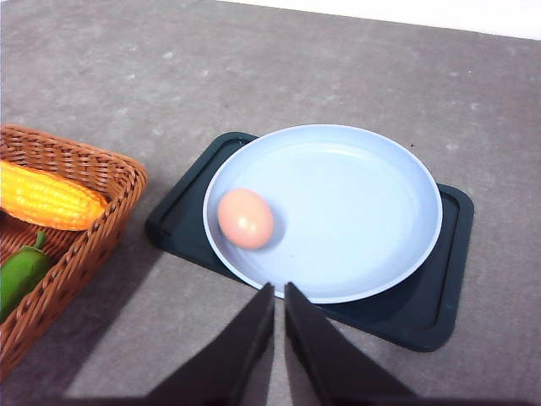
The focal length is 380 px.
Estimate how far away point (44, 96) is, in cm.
50.4
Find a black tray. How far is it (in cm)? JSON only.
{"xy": [412, 315], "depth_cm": 28.2}
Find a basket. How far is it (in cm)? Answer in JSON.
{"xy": [78, 253], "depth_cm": 26.4}
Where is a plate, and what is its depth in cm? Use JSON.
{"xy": [353, 200], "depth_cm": 34.9}
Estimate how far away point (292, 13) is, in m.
0.64
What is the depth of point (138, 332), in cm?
28.6
